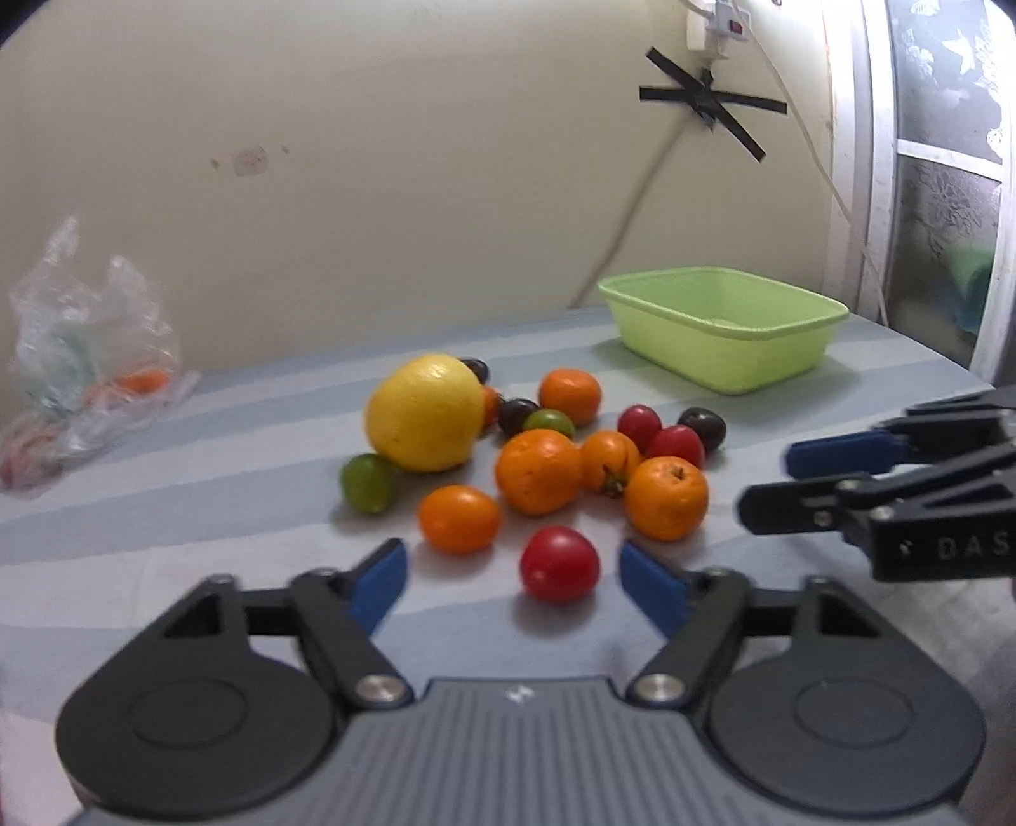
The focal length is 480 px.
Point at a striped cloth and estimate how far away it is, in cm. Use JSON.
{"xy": [191, 509], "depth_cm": 23.4}
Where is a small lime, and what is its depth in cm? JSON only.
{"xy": [369, 483], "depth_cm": 21.7}
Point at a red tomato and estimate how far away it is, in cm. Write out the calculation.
Position in the image: (559, 564)
Opposite edges: (519, 566), (601, 566)
Apparent span = 601 − 519 = 82 px
Real span ≈ 3.1 cm
Depth = focal length × real span ÷ apparent span = 480 × 3.1 ÷ 82 = 18.1 cm
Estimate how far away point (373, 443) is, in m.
0.229
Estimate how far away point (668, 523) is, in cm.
18.9
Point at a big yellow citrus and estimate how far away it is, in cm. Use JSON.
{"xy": [424, 412], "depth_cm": 22.1}
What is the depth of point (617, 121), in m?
0.421
